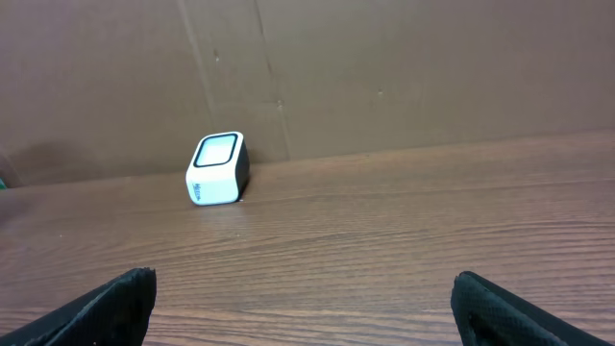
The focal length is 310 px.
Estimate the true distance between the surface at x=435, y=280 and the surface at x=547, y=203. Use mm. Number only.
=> 198
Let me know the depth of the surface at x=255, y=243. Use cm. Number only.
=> 41.9
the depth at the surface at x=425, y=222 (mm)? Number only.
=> 395
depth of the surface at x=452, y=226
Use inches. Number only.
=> 14.9
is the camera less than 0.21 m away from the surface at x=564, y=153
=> No.
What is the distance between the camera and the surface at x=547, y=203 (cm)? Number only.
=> 38.5
